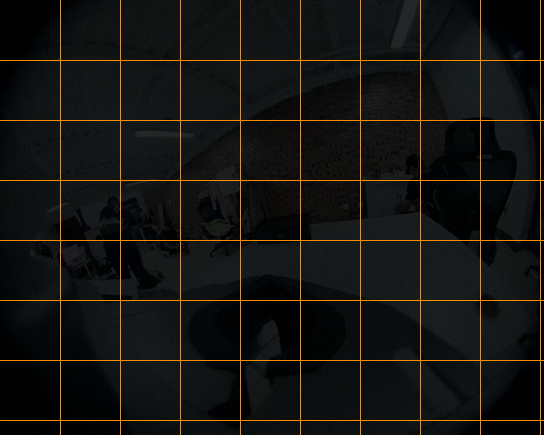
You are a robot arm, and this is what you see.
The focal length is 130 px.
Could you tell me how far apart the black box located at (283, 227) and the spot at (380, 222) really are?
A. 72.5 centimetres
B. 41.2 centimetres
B
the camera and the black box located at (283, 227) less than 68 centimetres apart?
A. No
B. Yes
B
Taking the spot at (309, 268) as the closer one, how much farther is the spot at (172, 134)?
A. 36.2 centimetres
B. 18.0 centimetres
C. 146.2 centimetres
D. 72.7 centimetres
C
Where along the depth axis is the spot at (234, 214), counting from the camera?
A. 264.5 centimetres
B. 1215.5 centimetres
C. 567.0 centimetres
A
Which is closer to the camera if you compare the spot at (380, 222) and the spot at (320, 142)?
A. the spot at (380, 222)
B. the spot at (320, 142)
A
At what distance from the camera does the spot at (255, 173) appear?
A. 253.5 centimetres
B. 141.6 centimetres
A
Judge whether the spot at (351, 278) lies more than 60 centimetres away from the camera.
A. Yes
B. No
B
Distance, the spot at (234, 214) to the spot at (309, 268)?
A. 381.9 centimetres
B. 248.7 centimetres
B
